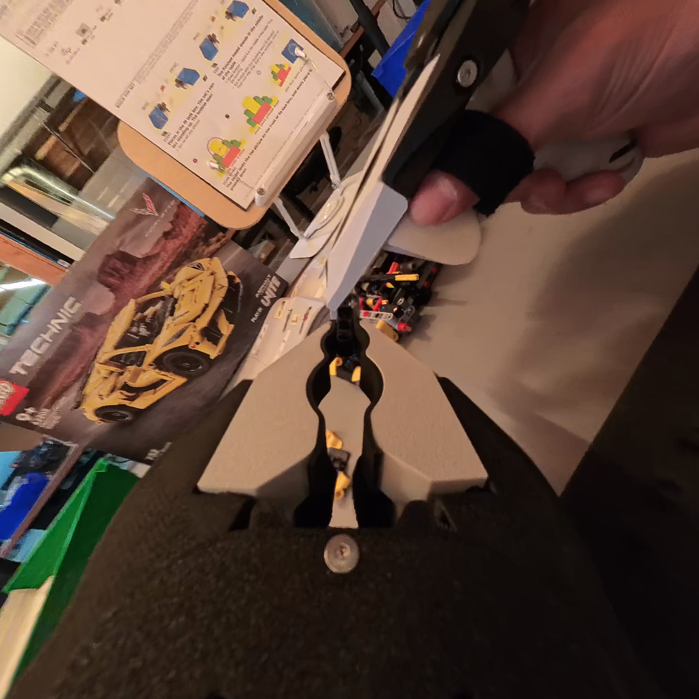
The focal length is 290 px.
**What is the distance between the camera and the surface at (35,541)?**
The surface at (35,541) sits about 2173 millimeters away.

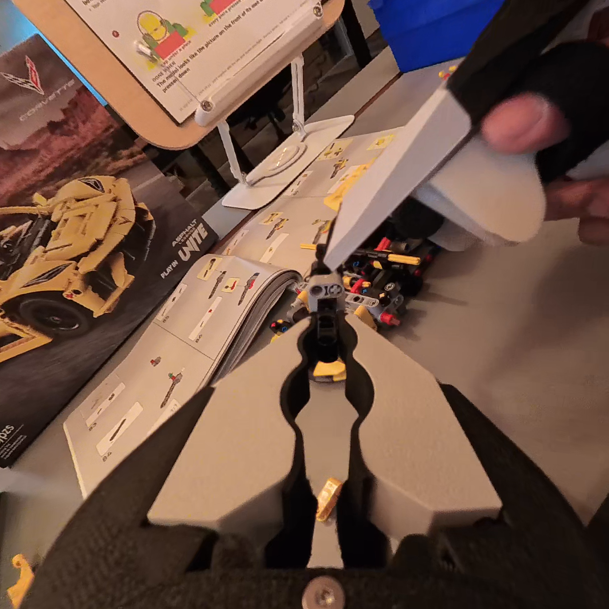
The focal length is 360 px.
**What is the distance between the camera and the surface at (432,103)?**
The surface at (432,103) sits about 116 millimeters away.

